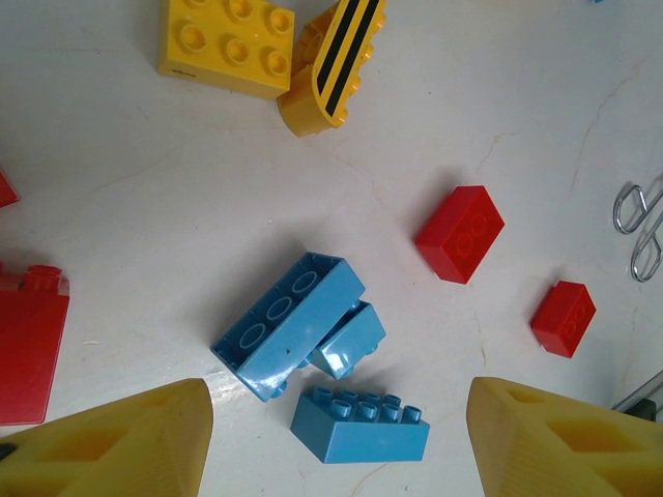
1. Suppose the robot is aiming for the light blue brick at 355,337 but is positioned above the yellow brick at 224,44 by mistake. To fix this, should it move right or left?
Right
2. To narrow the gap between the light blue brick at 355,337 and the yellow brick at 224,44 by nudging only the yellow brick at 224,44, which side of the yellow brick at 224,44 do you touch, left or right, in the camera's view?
Left
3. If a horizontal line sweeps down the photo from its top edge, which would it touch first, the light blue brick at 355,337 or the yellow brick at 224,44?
The yellow brick
